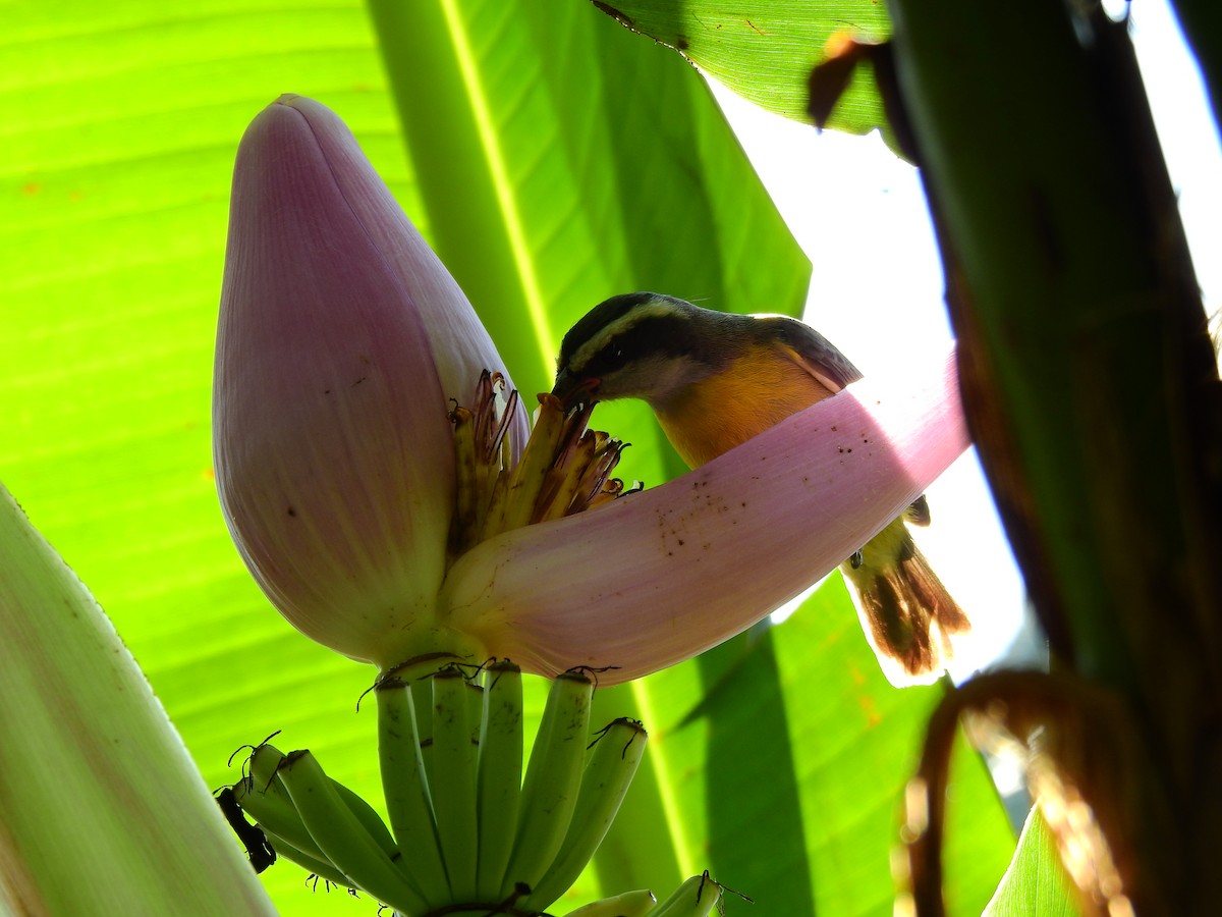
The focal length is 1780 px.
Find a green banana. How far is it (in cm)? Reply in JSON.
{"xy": [497, 775], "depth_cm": 36.3}
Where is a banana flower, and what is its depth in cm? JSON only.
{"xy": [391, 450], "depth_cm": 36.6}
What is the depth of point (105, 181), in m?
0.542
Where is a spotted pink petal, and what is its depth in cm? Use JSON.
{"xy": [710, 538], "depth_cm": 35.9}
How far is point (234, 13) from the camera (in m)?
0.548
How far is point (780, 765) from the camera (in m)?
0.549
